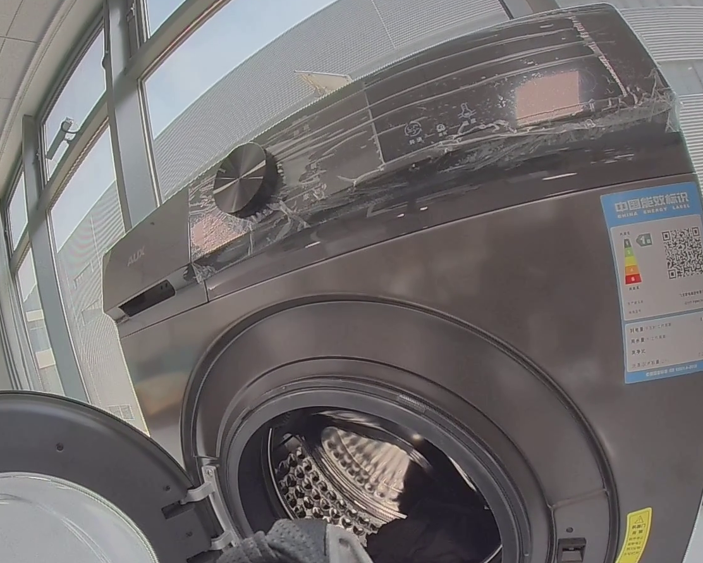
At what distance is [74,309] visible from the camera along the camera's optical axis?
1748 mm

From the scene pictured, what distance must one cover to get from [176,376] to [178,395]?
25 millimetres

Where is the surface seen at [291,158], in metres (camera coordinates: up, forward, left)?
(0.094, 0.245, 0.043)

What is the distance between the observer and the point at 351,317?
0.786 feet

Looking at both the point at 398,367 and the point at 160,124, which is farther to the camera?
the point at 160,124

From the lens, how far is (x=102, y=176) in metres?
1.525

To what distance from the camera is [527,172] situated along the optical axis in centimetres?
18.1

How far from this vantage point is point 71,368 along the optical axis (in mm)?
1736

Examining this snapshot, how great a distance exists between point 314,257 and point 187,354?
0.185 meters

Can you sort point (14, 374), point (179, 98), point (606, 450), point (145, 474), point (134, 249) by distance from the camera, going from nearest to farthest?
point (606, 450)
point (145, 474)
point (134, 249)
point (179, 98)
point (14, 374)

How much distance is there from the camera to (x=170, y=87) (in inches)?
51.00

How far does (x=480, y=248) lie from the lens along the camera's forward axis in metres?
0.197

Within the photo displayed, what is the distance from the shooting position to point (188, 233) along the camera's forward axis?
0.291 meters

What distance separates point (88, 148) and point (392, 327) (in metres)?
2.258

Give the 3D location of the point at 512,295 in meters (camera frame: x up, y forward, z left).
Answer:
(-0.006, 0.191, -0.097)

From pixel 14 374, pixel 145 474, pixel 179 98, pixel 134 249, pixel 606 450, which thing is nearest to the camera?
pixel 606 450

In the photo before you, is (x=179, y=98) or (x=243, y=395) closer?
(x=243, y=395)

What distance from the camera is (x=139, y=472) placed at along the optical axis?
0.885 feet

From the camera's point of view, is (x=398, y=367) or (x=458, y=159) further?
(x=398, y=367)

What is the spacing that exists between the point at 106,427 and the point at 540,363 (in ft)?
1.317

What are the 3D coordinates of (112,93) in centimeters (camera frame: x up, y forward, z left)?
(91.6, 120.3, 103.4)

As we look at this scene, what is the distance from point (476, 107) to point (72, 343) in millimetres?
2630

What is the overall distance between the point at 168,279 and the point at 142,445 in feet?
0.617
